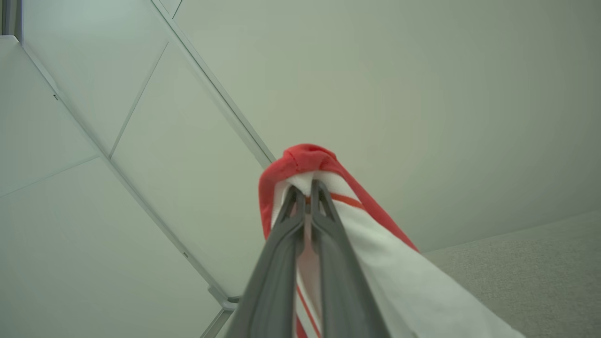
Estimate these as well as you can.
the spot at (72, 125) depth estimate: 99.0 cm
